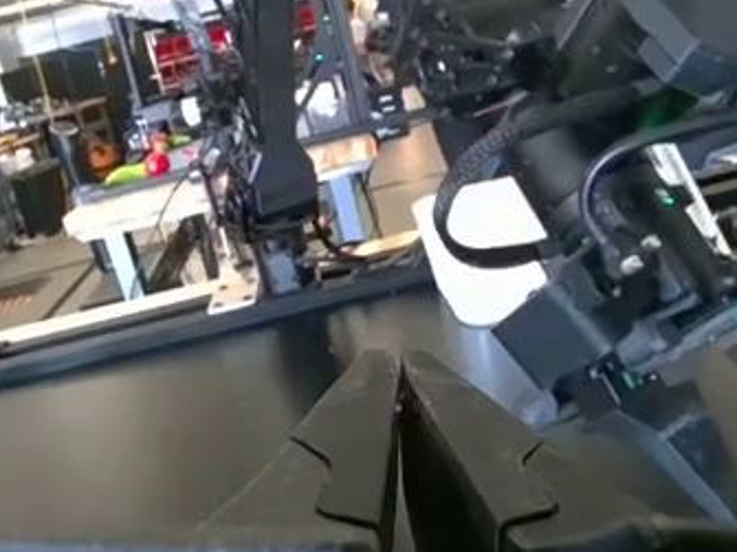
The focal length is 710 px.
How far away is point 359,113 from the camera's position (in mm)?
1859

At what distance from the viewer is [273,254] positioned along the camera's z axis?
27.46 inches

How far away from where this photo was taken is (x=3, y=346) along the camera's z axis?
756 mm

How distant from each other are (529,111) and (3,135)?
482.0 cm

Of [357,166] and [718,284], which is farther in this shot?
[357,166]

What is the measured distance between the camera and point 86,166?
132.24 inches

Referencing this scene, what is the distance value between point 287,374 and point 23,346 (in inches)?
13.78

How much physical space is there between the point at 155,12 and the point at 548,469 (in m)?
3.48

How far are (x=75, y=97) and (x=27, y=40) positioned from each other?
0.54 metres

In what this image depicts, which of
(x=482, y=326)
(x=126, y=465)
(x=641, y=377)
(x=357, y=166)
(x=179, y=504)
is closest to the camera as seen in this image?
(x=641, y=377)

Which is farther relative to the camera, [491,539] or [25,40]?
[25,40]

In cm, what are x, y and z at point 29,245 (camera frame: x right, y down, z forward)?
(-241.2, -21.9, 495.0)

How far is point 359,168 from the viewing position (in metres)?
1.75

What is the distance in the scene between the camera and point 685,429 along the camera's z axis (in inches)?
12.56

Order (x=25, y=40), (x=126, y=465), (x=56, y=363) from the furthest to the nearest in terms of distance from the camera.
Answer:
(x=25, y=40), (x=56, y=363), (x=126, y=465)

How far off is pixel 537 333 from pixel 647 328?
0.05 meters

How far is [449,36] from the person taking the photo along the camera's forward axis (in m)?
0.34

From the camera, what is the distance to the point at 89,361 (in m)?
0.69

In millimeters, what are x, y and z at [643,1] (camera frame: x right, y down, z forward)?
(100, -100, 261)

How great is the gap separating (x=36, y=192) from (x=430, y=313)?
4.62 meters

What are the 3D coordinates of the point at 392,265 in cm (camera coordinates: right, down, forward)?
(2.3, -1.1, 70.4)

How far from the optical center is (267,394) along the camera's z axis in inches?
21.35
